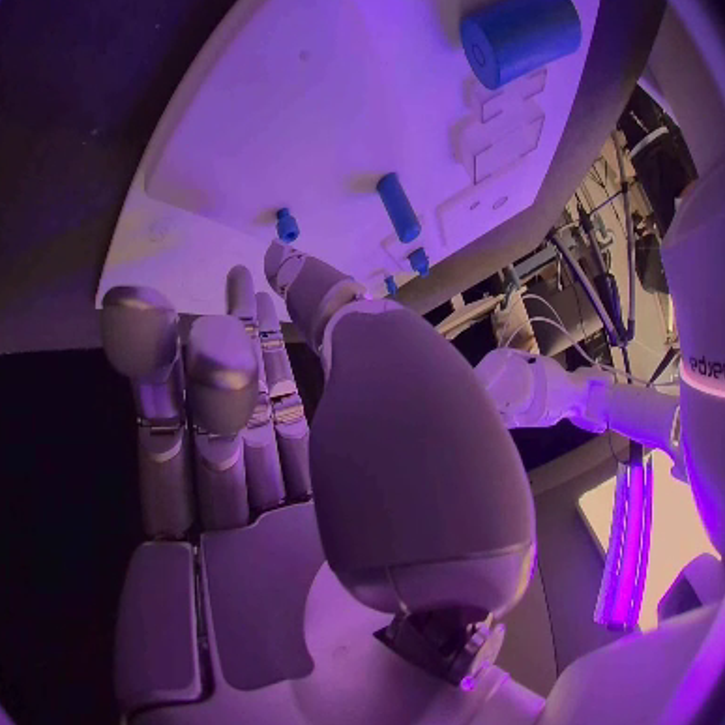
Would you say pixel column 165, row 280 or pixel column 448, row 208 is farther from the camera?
Pixel column 448, row 208

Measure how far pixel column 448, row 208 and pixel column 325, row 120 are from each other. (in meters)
Around 0.173 meters

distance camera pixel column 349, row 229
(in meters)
Around 0.207 meters

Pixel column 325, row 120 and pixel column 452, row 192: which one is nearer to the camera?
Pixel column 325, row 120

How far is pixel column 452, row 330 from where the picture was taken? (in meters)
Around 1.847 meters

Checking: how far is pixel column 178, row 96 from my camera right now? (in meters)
Around 0.062 meters

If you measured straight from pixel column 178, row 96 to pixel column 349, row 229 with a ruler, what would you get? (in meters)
Around 0.158 meters

